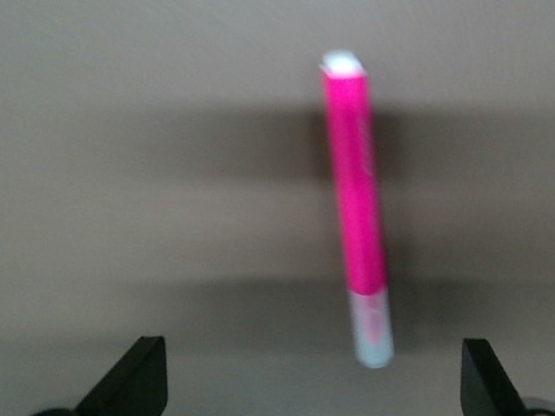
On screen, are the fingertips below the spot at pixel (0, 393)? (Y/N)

N

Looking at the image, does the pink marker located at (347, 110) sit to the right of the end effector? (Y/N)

Y

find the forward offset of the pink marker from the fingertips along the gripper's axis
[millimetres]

Roughly 32 millimeters

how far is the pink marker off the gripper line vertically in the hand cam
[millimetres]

79 millimeters up

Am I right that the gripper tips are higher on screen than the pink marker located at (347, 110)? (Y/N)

N

